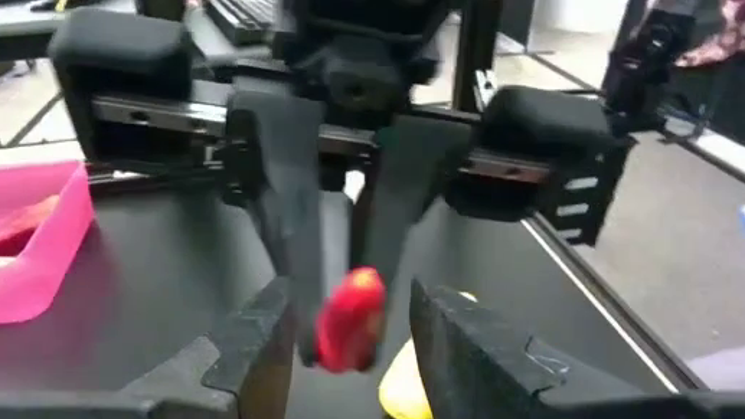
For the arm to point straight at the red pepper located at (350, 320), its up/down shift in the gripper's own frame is 0.6 centimetres down.
